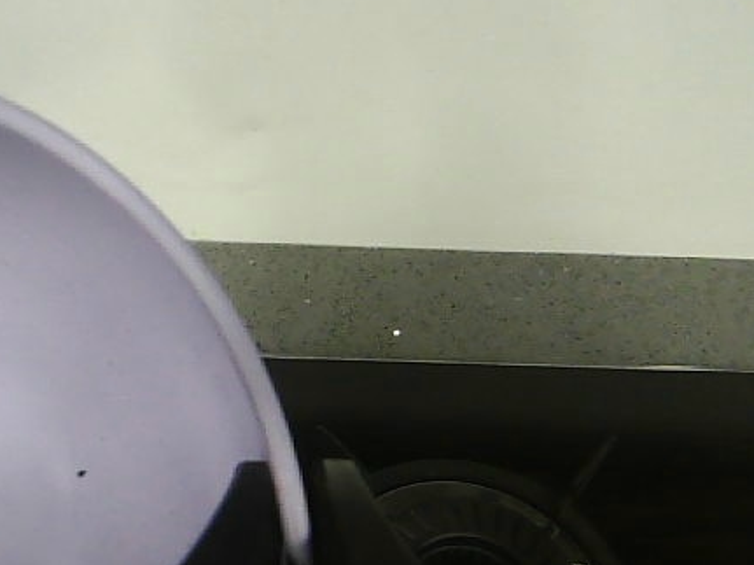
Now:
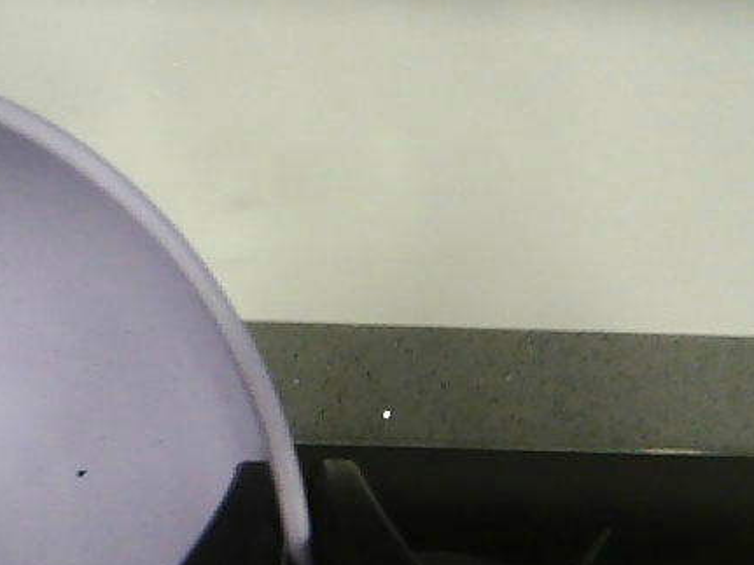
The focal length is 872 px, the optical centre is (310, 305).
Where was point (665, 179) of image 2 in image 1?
[680, 95]
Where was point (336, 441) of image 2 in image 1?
[347, 358]
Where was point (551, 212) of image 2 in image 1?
[565, 130]
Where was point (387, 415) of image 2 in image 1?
[397, 333]
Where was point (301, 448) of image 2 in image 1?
[313, 364]
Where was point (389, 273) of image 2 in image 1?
[401, 194]
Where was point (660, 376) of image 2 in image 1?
[669, 297]
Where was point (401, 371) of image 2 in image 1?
[412, 292]
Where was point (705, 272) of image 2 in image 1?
[717, 192]
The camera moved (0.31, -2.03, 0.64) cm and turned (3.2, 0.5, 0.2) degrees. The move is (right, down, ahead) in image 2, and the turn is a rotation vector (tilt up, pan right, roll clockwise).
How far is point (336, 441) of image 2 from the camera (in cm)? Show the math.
In image 1: (347, 358)
Lens distortion: small
With the camera's turn undone = (347, 358) rotated by (-3.2, -0.5, -0.2) degrees = (340, 407)
Shift in y = 407 − 441 = -34 px
Pixels from centre = 407 − 305 = 102 px
Depth = (focal length × move down − pixels from centre × move ahead) / shift = (872 × (-2.03) − 102 × 0.64) / (-34) = (-1770.16 − 65.28) / (-34) = -1835.44 / (-34) = 54.0 cm
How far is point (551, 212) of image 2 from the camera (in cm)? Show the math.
In image 1: (565, 130)
Lens distortion: small
With the camera's turn undone = (565, 130) rotated by (-3.2, -0.5, -0.2) degrees = (554, 180)
Shift in y = 180 − 212 = -32 px
Pixels from centre = 180 − 305 = -125 px
Depth = (focal length × move down − pixels from centre × move ahead) / shift = (872 × (-2.03) − (-125) × 0.64) / (-32) = (-1770.16 − (-80)) / (-32) = -1690.16 / (-32) = 52.8 cm
